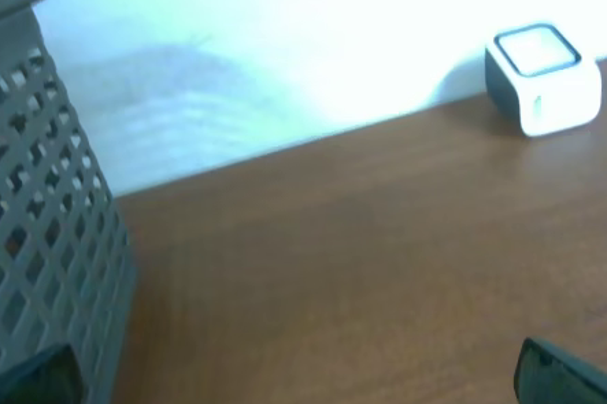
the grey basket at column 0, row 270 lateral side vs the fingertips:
left
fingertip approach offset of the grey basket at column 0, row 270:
0.13 metres
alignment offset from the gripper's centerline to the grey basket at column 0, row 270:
left by 0.16 metres, then down by 0.07 metres
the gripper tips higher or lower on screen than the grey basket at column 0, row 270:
lower
